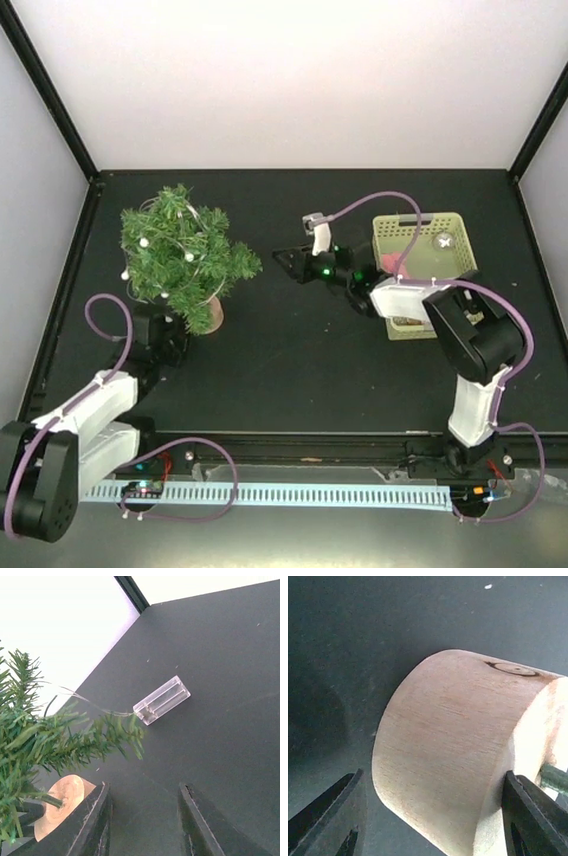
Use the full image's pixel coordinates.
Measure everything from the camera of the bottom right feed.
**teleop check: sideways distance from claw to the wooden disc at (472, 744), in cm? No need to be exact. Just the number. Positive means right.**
1

